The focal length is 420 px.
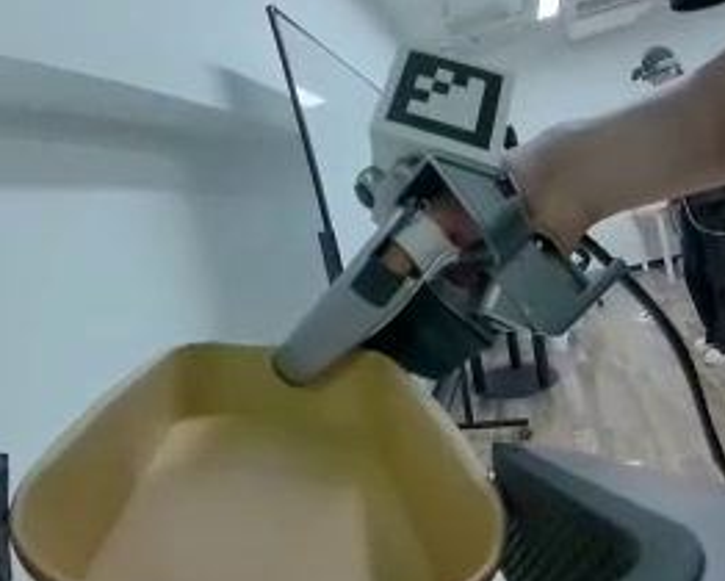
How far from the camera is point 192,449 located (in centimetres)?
13.4

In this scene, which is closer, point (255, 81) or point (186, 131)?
point (186, 131)

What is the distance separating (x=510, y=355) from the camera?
3.13 metres

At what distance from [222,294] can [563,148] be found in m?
0.90

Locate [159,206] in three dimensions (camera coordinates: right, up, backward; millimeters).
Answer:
(-441, 184, -825)

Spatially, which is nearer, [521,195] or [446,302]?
[521,195]

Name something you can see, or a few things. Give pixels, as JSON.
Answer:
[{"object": "container", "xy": [255, 557]}]

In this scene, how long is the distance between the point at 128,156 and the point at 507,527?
91.3cm

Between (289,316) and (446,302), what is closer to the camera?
(446,302)

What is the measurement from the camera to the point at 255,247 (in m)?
1.15

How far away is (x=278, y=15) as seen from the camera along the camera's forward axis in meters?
0.90

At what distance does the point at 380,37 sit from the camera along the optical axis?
3.08 meters

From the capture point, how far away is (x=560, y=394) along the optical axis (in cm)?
250.8

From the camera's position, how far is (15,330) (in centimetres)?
49.5

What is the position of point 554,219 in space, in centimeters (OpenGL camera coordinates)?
(10.3, 3.6, -21.9)

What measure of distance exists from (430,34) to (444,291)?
4862 mm

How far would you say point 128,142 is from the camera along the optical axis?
0.76 metres

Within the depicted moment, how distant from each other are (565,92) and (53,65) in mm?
5335
